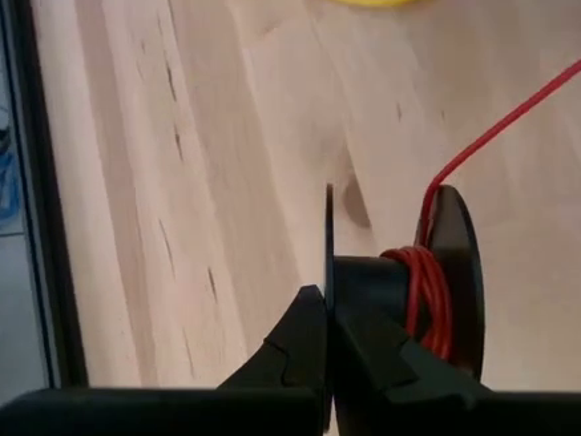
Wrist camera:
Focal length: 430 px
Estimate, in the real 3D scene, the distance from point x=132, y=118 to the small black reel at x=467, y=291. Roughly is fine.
I get 25 cm.
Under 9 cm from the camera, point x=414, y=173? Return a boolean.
false
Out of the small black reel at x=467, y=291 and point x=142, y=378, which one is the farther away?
It would be point x=142, y=378.
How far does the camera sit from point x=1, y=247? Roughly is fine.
Estimated at 171 cm.
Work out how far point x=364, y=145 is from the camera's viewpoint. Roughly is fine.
Roughly 21 cm.
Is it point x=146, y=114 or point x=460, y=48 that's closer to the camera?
Point x=460, y=48 is nearer.
